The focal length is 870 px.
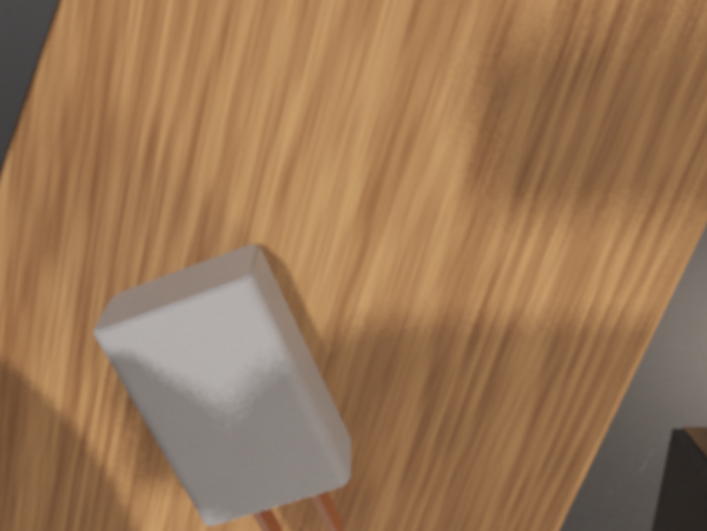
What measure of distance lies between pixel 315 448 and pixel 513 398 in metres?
0.04

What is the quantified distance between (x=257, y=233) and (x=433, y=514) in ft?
0.24

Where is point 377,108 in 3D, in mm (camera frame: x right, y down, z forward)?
(4, -27, 152)

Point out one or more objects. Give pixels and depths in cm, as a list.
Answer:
- charger [230,391]: 15.6 cm

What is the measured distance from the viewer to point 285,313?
0.16 m

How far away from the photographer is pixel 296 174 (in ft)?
0.51

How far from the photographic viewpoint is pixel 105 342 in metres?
0.15

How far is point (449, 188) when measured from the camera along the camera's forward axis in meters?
0.16

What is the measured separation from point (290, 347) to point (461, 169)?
4.4cm

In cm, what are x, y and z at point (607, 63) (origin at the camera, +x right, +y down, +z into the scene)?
(4.2, -3.4, 14.9)

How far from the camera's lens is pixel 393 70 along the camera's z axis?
0.15 m

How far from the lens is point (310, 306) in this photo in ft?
0.55

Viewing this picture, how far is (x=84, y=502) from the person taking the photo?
187 millimetres

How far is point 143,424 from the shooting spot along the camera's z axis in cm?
17.9
